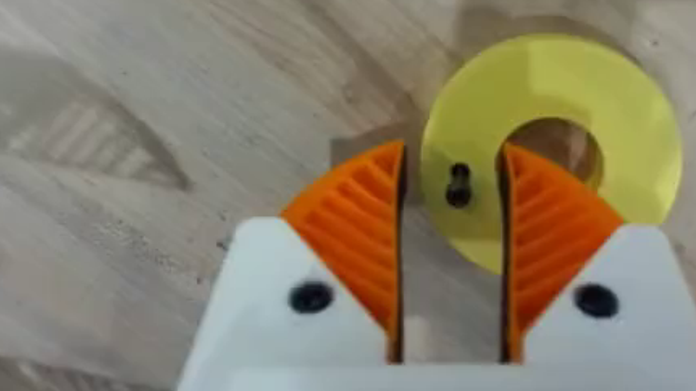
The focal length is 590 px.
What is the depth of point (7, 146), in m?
0.23
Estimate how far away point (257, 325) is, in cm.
12.0
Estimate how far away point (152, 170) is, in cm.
22.9
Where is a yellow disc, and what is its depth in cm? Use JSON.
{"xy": [622, 104], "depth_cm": 19.8}
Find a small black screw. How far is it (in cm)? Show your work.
Position in the image: (459, 184)
Opposite edges: (459, 163), (459, 207)
Apparent size = 207 - 163 = 44 px
Actual size: about 1.5 cm
Distance from the camera = focal length * actual size / apparent size = 590 * 1.5 / 44 = 20.1 cm
